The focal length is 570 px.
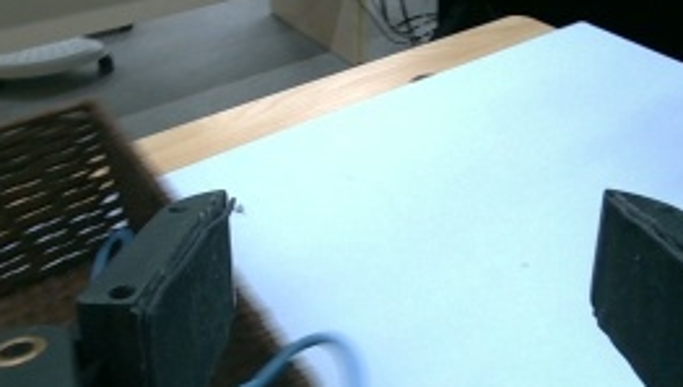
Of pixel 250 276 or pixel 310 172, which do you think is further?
pixel 310 172

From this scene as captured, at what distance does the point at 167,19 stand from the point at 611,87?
1.94 metres

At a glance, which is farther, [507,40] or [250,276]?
[507,40]

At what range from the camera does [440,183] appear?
1.560 ft

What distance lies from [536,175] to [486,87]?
152 mm

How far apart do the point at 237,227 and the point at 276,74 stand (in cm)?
148.2

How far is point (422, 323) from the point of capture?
364mm

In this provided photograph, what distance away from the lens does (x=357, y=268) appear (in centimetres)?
40.0

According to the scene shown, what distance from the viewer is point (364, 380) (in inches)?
13.06

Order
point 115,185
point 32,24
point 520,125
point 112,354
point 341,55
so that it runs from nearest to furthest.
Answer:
point 112,354, point 115,185, point 520,125, point 32,24, point 341,55

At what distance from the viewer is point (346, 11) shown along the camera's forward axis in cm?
180.9

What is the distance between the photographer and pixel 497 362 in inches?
13.40

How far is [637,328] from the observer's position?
3.41 inches

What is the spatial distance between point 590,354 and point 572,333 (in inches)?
0.66

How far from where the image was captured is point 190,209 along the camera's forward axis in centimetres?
9.4

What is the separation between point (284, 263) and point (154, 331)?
33.9cm

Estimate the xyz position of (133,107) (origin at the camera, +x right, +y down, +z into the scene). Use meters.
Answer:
(-0.618, -0.255, 1.694)

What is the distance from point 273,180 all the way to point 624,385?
0.30 m

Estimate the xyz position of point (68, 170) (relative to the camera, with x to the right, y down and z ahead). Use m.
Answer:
(-0.174, -0.015, 0.363)

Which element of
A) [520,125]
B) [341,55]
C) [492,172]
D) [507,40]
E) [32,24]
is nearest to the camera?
[492,172]

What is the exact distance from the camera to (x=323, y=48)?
1.99m

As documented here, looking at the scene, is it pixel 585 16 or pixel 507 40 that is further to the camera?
pixel 585 16

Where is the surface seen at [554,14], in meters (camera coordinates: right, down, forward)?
(0.493, -0.415, 1.290)
